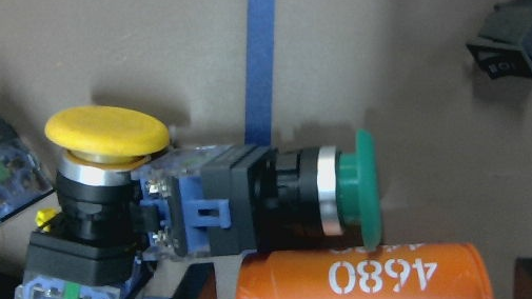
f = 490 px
Operator: Robot, how far are your fingertips from the yellow button at 103,134? Reply in plain English.
Robot: 94mm.
